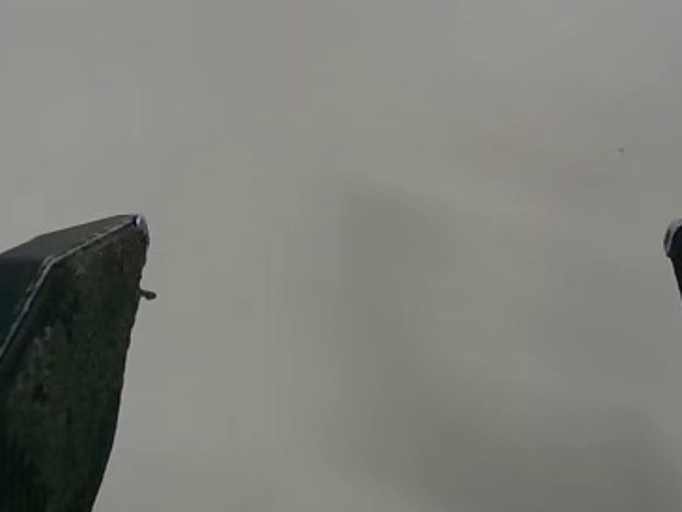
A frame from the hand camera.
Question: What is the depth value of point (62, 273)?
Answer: 7.3 centimeters

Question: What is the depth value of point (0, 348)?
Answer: 6.2 centimeters

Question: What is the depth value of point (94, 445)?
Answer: 7.9 centimeters

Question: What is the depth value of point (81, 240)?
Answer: 8.2 centimeters

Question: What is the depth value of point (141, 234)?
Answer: 10.1 centimeters

